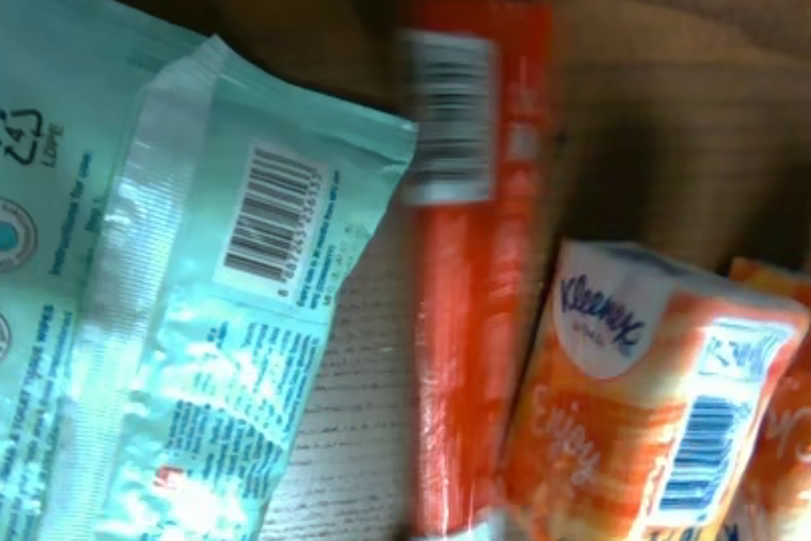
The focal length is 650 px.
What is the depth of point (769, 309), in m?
0.119
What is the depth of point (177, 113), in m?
0.115
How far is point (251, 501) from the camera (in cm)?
14.1
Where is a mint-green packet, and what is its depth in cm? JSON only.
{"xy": [171, 185], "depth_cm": 11.6}
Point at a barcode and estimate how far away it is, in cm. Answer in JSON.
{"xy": [451, 171], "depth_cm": 14.2}
